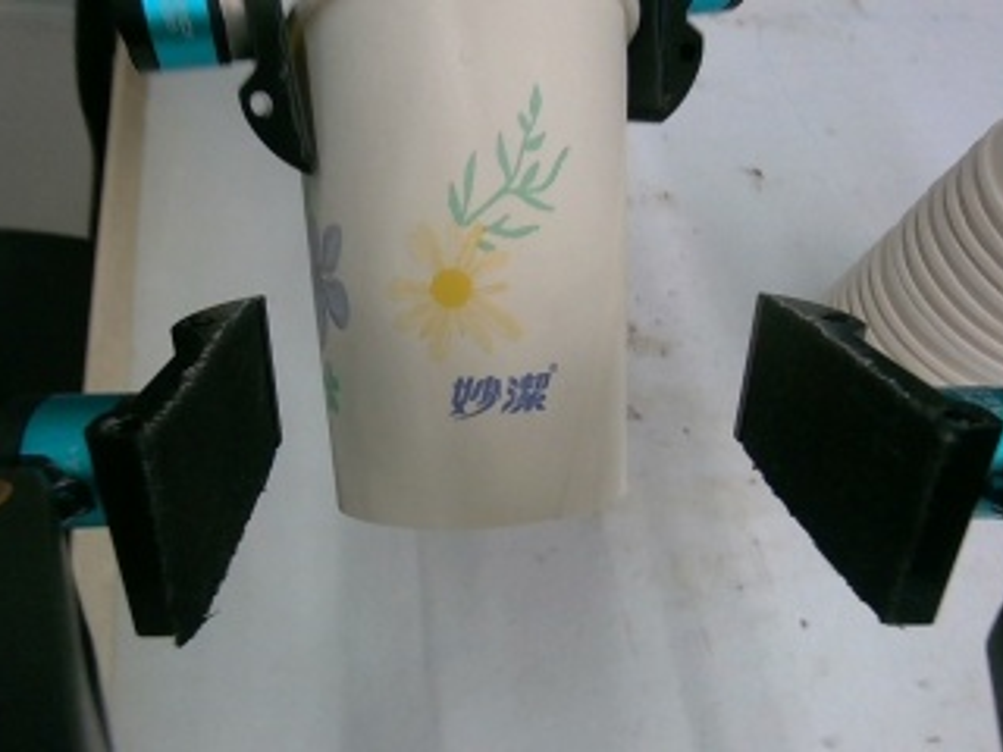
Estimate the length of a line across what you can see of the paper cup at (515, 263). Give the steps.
Actual size: about 4.9 cm
Edges: (315, 263), (625, 263)
Size in pixels = 625 - 315 = 310 px
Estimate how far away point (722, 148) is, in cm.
31.0
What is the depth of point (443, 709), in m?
0.182
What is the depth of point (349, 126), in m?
0.099
